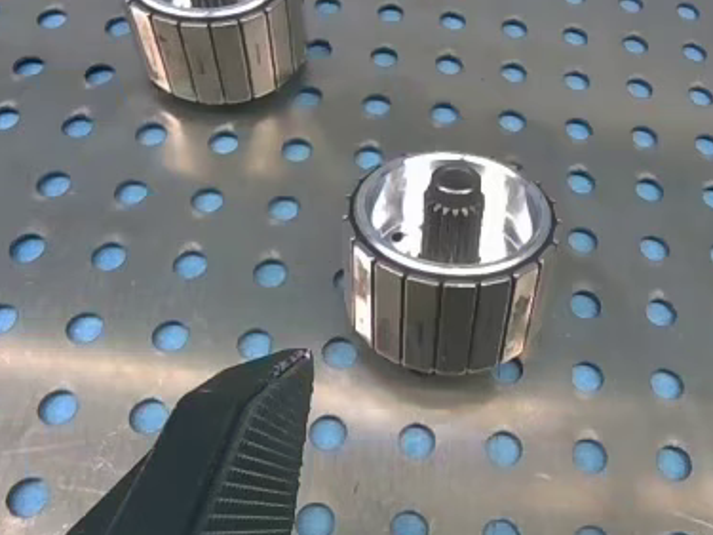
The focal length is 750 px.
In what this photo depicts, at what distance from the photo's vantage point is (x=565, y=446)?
0.475ft

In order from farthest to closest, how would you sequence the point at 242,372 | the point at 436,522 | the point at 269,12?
the point at 269,12
the point at 436,522
the point at 242,372

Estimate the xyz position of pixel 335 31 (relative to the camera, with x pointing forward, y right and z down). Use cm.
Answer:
(20.3, -0.5, -6.2)

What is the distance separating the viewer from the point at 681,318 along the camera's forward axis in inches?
6.28

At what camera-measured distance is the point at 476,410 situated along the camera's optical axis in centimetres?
14.8

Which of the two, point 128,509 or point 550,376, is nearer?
point 128,509

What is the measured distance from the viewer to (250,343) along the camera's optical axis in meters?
0.157

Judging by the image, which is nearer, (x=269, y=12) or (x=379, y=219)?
(x=379, y=219)

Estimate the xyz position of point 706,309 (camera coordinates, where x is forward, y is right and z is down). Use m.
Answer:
(0.161, 0.078, 0.009)

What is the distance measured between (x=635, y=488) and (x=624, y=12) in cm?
13.8

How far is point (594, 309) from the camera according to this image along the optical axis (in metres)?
0.161

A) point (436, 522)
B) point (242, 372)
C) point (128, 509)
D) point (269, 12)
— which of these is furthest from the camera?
point (269, 12)

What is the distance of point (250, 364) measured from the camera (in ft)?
0.327

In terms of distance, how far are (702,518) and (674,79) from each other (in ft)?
0.389

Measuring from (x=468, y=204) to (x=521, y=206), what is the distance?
0.012m

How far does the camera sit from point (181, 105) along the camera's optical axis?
188 millimetres

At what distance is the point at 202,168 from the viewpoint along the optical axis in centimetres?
17.9

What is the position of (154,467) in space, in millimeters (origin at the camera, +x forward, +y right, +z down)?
(72, -19, 19)

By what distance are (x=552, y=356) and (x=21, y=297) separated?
0.358 ft

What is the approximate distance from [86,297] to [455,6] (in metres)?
0.124

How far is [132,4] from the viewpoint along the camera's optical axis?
0.169 metres

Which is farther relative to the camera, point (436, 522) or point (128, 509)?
point (436, 522)

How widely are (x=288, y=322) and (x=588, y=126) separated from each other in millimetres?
92
